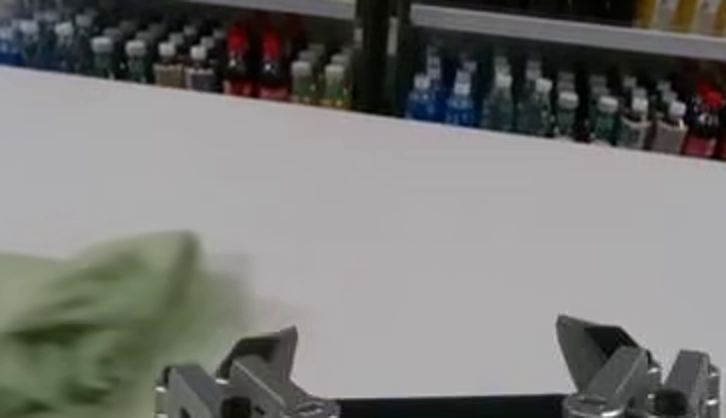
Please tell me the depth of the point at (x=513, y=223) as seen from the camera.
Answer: Its depth is about 47.9 cm.
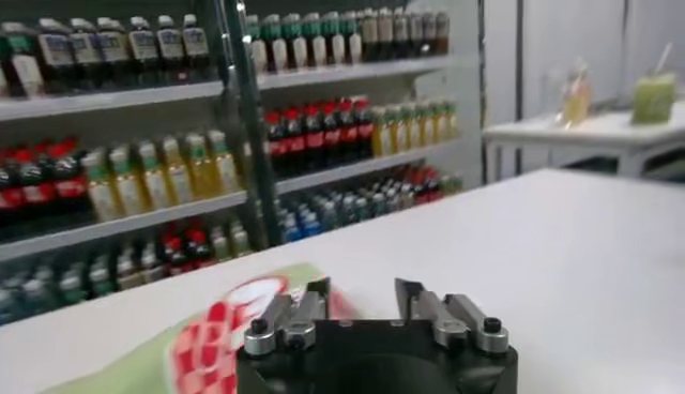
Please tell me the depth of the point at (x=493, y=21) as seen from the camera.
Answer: Its depth is about 239.7 cm.
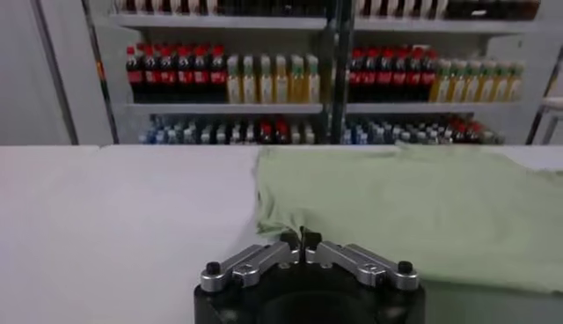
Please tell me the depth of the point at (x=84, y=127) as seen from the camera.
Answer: Its depth is about 190.2 cm.
